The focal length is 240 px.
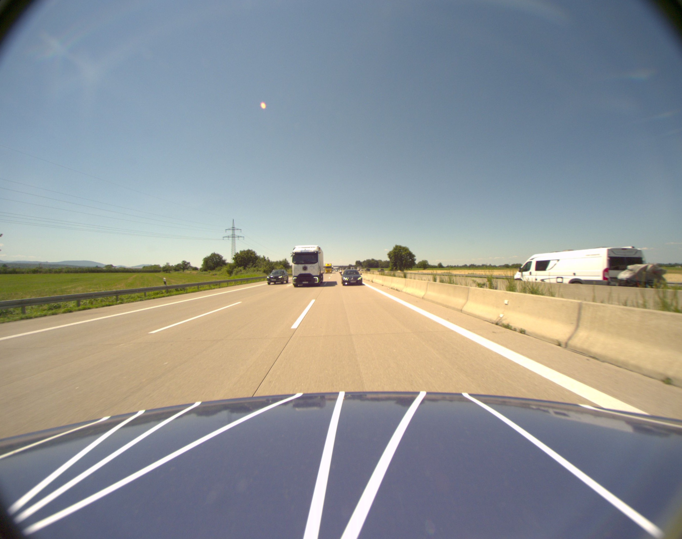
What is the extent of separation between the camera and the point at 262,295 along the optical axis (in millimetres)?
16333

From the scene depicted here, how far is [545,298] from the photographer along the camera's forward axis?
688cm

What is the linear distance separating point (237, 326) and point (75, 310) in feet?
33.0

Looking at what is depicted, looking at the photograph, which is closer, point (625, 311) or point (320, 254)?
point (625, 311)

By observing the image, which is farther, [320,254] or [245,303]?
[320,254]

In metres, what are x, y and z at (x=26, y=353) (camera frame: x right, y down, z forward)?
(-7.08, 1.83, 5.37)

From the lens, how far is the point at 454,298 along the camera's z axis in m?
8.43

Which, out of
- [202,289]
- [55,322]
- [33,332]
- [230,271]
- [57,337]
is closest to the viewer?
[57,337]

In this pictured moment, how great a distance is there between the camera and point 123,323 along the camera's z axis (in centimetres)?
851

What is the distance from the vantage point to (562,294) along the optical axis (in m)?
6.59

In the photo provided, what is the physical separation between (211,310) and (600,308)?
42.2 ft

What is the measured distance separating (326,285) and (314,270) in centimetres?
270

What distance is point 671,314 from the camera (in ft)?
12.9

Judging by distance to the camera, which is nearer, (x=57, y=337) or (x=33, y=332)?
(x=57, y=337)

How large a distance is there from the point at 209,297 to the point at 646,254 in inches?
892

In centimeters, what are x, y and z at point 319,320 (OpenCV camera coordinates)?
(-74, 157, 781)

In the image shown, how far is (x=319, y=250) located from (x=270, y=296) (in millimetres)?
9249

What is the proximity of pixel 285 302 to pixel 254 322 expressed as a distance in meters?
4.44

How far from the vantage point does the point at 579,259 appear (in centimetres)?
1279

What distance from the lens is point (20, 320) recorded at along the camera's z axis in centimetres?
910

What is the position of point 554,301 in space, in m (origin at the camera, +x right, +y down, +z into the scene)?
(5.60, 0.77, 6.33)

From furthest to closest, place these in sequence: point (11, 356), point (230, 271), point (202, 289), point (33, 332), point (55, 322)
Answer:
point (230, 271) → point (202, 289) → point (55, 322) → point (33, 332) → point (11, 356)

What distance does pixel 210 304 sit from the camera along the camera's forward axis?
41.2 feet
